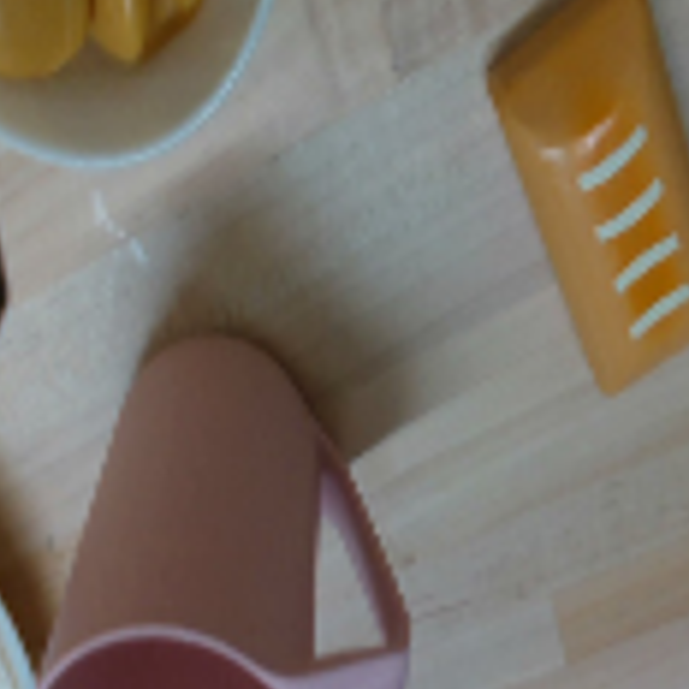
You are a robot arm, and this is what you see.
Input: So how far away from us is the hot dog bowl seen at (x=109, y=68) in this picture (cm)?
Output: It's about 19.9 centimeters away.
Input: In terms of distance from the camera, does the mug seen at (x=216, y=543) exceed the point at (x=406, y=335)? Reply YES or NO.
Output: NO
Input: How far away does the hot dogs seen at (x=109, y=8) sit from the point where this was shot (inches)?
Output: Roughly 7.6 inches.
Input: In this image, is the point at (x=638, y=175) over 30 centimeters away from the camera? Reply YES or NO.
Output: NO
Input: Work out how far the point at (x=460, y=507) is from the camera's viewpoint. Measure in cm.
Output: Maybe 28.4 centimeters.
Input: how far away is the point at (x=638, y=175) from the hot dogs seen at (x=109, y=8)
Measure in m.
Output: I get 0.153 meters.
